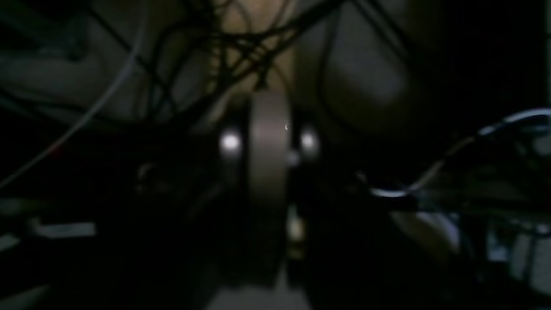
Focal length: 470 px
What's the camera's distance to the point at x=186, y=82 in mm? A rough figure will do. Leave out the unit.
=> 698
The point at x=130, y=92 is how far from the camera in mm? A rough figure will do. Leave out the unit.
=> 707
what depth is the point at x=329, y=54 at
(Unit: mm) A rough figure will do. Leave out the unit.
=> 673
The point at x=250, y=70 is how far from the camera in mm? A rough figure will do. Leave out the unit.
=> 687
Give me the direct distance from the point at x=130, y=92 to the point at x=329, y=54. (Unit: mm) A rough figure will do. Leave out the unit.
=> 304
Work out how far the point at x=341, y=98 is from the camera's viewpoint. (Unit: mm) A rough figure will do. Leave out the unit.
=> 664
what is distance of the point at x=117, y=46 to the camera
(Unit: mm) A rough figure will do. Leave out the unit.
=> 713
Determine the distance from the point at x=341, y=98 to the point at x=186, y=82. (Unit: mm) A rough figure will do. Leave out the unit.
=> 232
